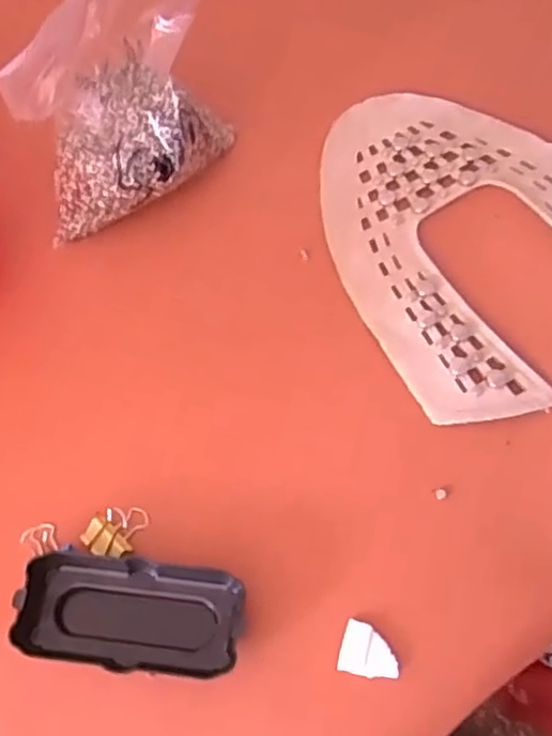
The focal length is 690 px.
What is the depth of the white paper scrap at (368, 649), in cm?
34.6
